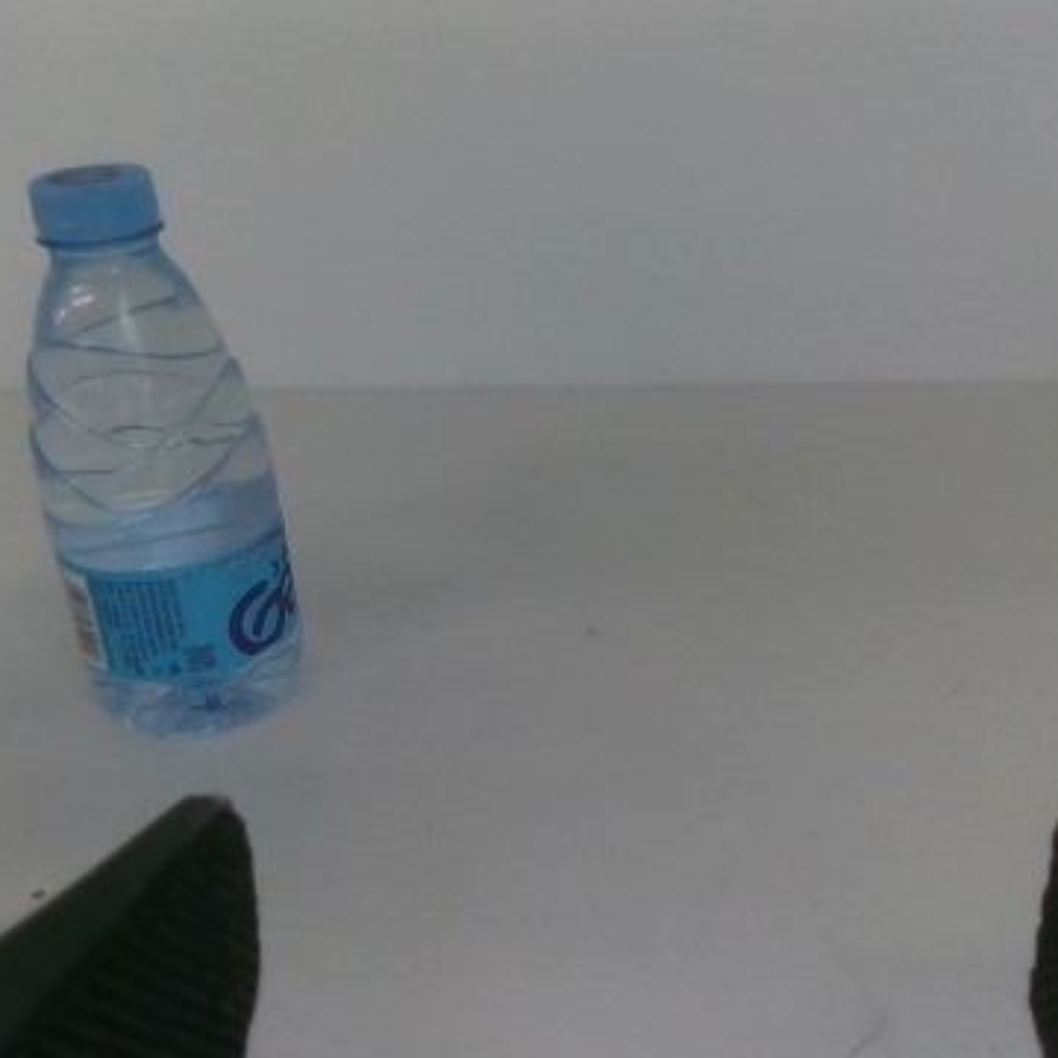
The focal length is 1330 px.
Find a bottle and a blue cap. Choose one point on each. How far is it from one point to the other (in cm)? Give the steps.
Bottle: pixel (160, 498), depth: about 36.7 cm
Blue cap: pixel (95, 201), depth: about 33.8 cm
Difference across the image: about 7.5 cm
Depth difference = 36.7 - 33.8 = 2.9 cm
Distance = sqrt(difference across the image^2 + depth difference^2) = sqrt(7.5^2 + 2.9^2) = 8.0 cm
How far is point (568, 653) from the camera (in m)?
0.442
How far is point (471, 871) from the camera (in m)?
0.350
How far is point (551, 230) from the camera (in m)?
0.618
